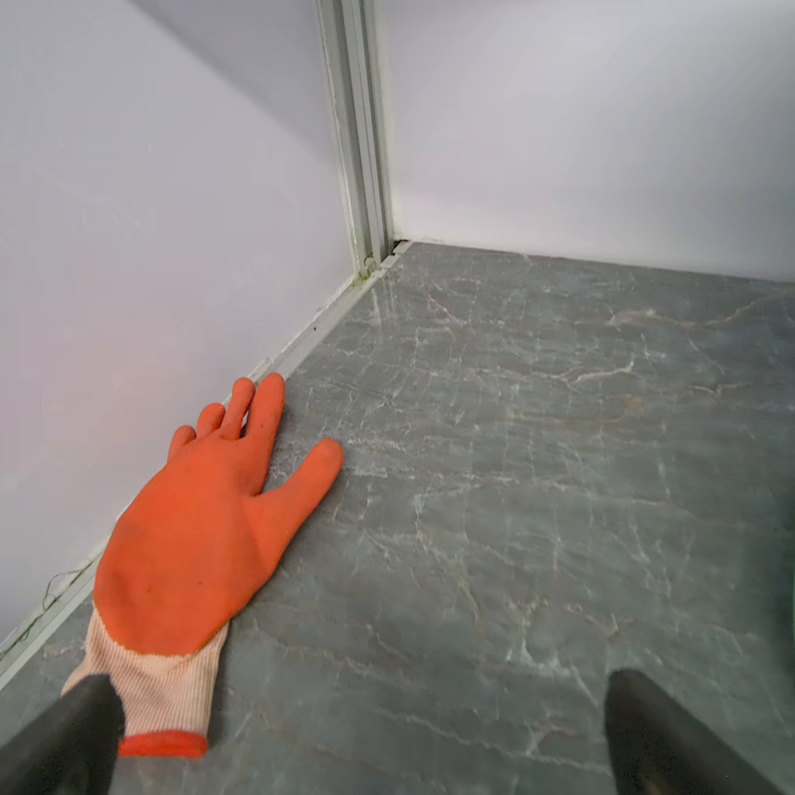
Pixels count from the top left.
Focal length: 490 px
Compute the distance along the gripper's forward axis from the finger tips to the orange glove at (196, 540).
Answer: 138 millimetres
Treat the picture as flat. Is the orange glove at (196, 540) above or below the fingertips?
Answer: above
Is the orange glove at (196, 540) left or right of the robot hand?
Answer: left
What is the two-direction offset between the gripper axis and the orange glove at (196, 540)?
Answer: 76 millimetres left, 72 millimetres down
